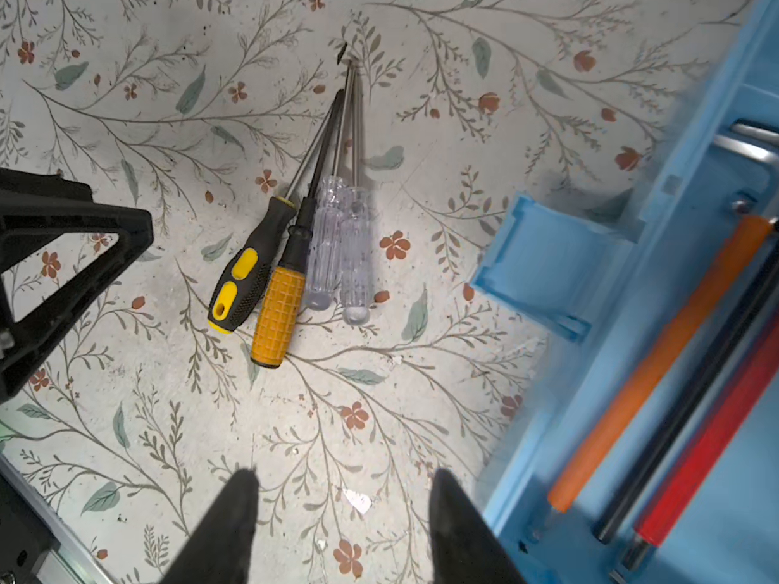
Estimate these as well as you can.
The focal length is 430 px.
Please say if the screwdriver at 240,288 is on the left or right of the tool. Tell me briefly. It's left for the screwdriver at 240,288.
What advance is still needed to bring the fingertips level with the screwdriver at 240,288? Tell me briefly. About 153 mm along the axis.
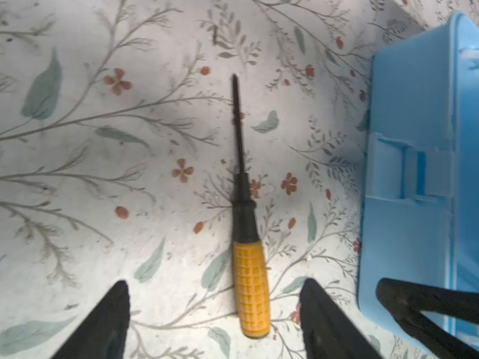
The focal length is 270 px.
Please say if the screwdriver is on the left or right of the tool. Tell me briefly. It's right for the screwdriver.
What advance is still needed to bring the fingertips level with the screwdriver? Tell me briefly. About 57 mm along the axis.
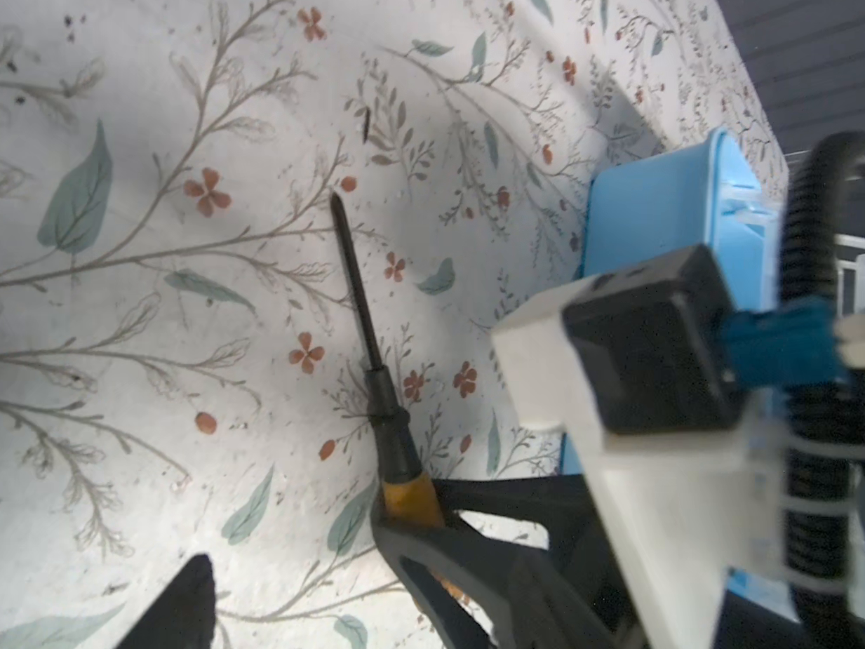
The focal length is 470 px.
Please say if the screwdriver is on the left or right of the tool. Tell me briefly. It's right for the screwdriver.
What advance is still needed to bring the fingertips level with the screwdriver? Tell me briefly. About 75 mm along the axis.
